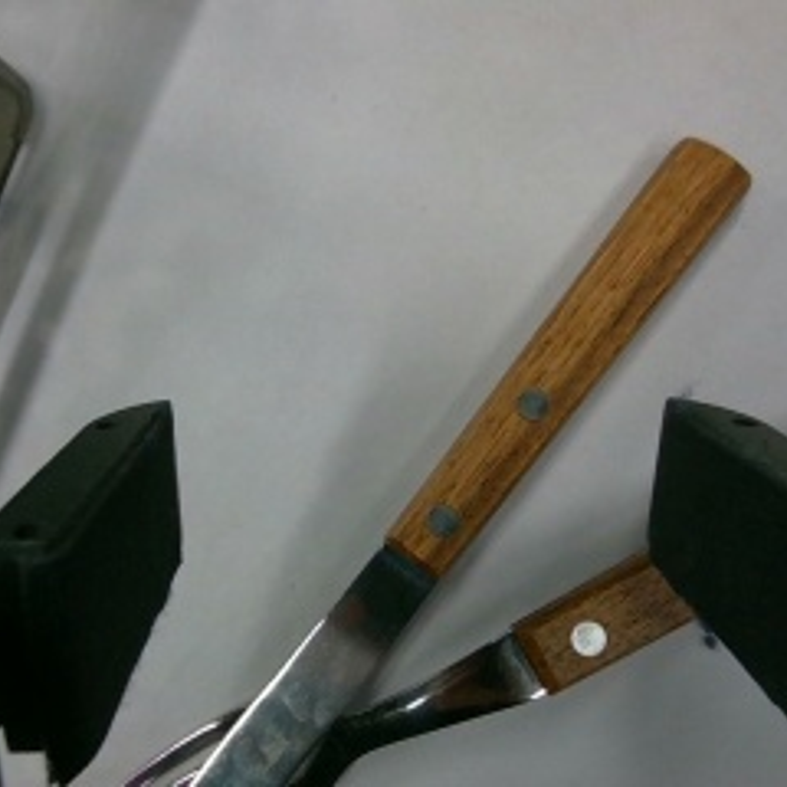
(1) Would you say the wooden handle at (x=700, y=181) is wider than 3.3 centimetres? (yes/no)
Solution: no
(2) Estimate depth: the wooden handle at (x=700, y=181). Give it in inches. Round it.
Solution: approx. 5 inches
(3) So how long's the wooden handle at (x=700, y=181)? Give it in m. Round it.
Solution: approx. 0.10 metres
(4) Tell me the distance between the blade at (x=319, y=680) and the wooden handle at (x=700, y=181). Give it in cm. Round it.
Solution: approx. 12 centimetres
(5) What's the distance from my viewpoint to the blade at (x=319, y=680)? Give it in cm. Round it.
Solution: approx. 14 centimetres
